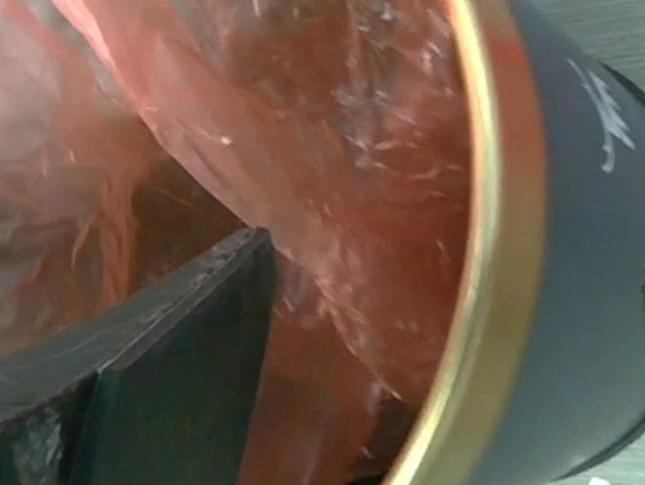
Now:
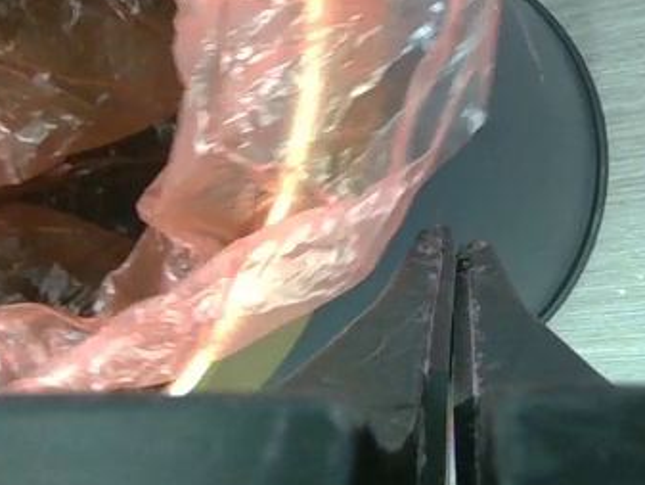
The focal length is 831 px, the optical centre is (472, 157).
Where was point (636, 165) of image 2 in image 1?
out of view
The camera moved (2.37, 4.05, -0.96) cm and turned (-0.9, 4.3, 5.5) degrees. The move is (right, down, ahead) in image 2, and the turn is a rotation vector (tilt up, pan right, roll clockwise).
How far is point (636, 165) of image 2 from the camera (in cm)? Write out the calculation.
Match in image 1: out of view, so can't triangulate
Depth ~ 41.0 cm
